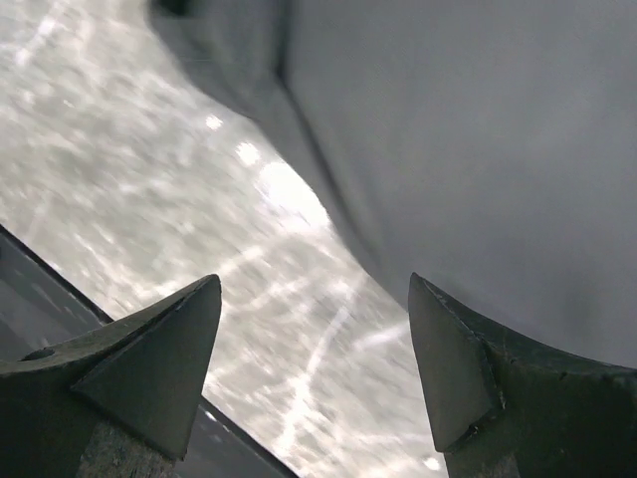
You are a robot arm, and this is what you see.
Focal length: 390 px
Question: Estimate the camera's range to pixel (284, 162).
A) 0.604 meters
B) 0.133 meters
C) 0.365 meters
D) 0.220 meters
Answer: D

Question: Distance from pixel (605, 308) to pixel (284, 162)?
A) 0.178 meters
B) 0.906 meters
C) 0.306 meters
D) 0.527 meters
Answer: A

Question: So which is further, pixel (490, 191) or pixel (268, 146)?
A) pixel (490, 191)
B) pixel (268, 146)
Answer: B

Question: Depth of pixel (390, 346) minus depth of pixel (605, 308)?
A) 0.037 meters
B) 0.025 meters
Answer: A

